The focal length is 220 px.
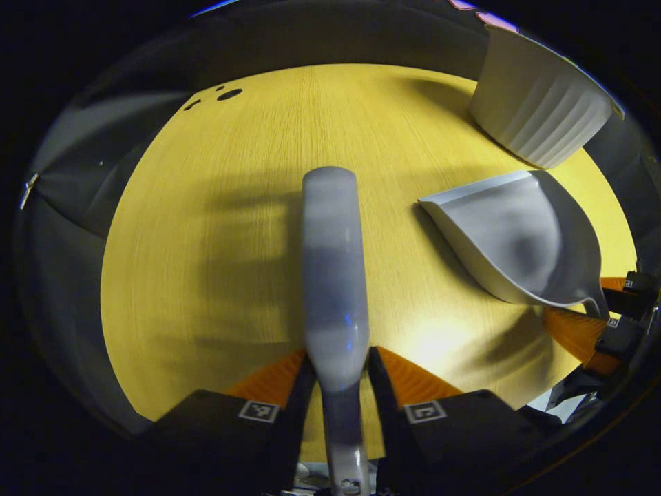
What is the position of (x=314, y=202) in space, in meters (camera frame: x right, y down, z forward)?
(-0.010, -0.030, 0.128)

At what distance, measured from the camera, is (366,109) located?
23.7 centimetres

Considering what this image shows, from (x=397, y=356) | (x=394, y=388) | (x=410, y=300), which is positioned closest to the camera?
(x=394, y=388)

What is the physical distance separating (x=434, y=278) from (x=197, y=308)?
20.7cm

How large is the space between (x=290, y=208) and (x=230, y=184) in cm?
7.7

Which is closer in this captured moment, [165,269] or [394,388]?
[394,388]

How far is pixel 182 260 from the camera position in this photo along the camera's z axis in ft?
0.584

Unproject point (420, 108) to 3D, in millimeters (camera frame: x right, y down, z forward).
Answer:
(126, -232, 240)

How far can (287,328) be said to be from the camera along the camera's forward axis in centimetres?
15.7

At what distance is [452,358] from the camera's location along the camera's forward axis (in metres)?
0.144

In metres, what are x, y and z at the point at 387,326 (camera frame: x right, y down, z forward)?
(0.044, 0.069, 0.157)

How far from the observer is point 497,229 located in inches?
6.89

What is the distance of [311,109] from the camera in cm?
23.5

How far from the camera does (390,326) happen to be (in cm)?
15.6

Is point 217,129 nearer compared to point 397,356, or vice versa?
point 397,356

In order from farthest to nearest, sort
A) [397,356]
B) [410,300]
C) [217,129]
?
[217,129] > [410,300] > [397,356]

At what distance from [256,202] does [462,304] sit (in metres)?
0.210

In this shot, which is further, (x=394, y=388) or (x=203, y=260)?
(x=203, y=260)

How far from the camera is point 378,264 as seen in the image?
0.172 meters

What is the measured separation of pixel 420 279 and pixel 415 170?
12.5cm

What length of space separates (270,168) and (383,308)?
0.181m

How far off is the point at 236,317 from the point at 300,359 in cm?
7.6

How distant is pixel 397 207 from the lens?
187 millimetres
